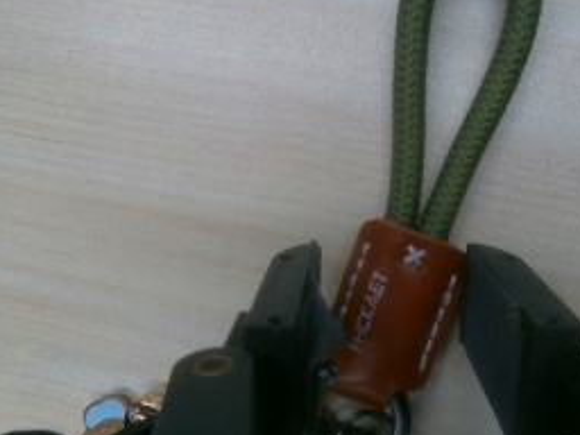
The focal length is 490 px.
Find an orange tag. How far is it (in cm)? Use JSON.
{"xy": [399, 288], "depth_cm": 9.2}
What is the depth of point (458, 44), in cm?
12.2
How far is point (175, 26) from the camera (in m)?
0.13
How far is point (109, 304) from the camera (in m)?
0.14
